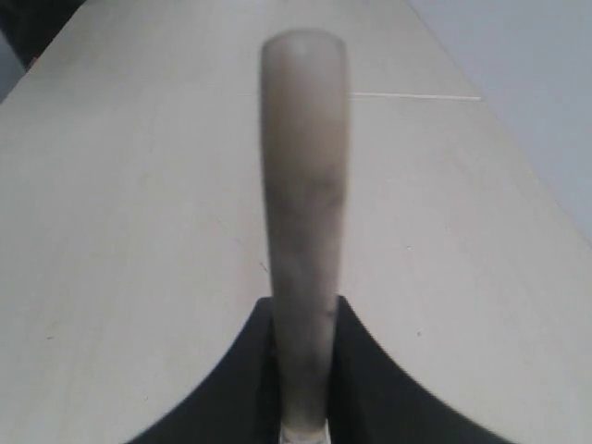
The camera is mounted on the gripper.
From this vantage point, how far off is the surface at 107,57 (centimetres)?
~73.2 centimetres

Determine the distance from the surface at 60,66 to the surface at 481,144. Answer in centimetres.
~63.0 centimetres

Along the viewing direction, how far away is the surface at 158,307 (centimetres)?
~39.7 centimetres

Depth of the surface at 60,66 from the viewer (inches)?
~27.6 inches

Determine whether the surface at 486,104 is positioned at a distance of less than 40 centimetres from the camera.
nope

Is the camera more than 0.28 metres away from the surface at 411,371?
yep

